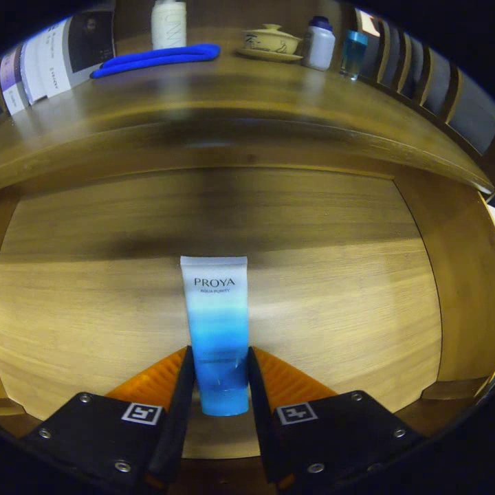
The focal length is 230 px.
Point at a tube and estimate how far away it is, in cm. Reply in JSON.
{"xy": [217, 330], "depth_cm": 12.8}
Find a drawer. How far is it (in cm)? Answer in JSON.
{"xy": [62, 302], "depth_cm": 15.3}
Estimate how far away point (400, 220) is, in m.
0.182
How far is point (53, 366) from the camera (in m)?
0.132
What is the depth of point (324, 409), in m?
0.060
